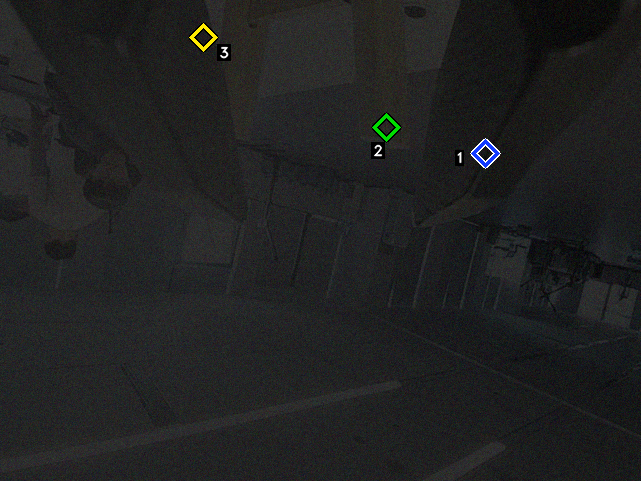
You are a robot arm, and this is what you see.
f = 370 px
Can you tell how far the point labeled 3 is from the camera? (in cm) 7.5 centimeters
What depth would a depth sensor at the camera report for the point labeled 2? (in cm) 19.7 centimeters
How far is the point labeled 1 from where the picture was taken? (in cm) 6.3 centimeters
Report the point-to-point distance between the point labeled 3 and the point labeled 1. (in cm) 5.9 centimeters
